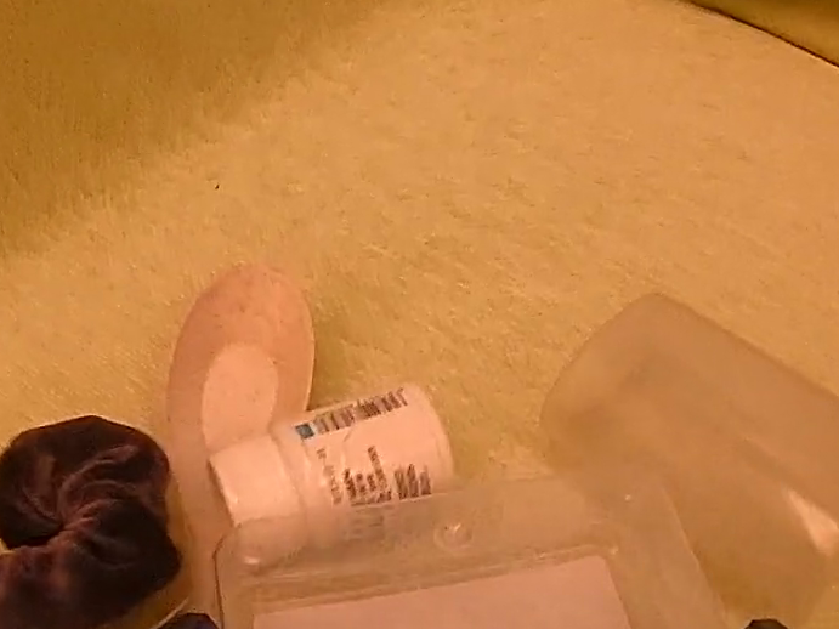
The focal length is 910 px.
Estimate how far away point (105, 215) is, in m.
0.26
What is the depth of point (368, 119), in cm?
29.6
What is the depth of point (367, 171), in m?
0.28
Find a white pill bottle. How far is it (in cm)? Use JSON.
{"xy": [368, 452], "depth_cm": 17.8}
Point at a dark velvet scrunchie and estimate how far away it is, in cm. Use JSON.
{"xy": [78, 496], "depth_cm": 15.5}
